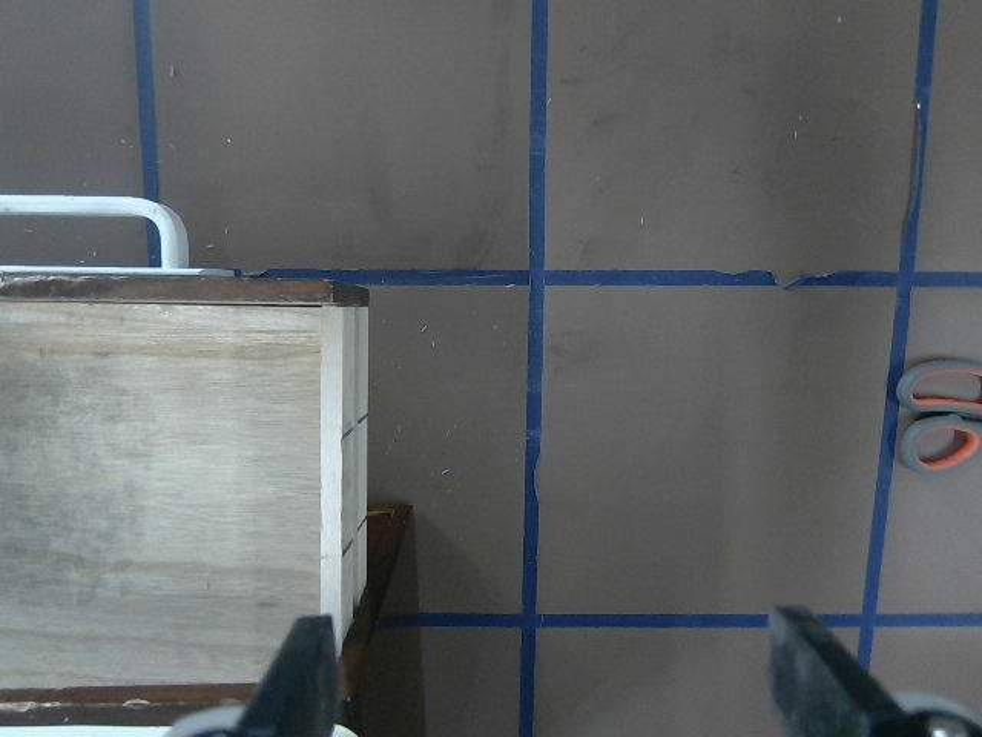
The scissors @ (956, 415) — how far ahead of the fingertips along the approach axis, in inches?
12.3 in
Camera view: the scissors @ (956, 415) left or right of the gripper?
Right
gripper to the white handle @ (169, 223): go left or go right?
Left
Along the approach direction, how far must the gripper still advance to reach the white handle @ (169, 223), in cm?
15.6 cm
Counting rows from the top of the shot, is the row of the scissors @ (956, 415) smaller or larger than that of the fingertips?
Smaller
